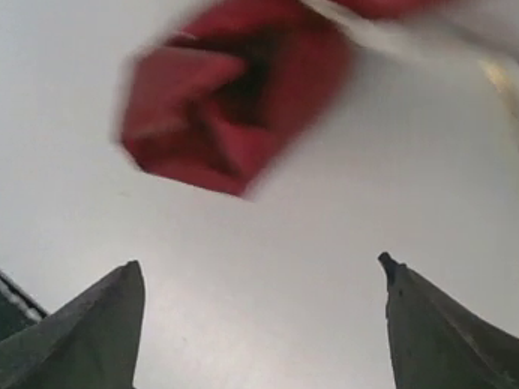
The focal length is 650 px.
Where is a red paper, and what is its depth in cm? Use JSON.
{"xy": [236, 83], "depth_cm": 25.8}
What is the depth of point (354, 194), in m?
0.316
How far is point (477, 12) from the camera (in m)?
0.302
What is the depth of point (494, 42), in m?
0.299
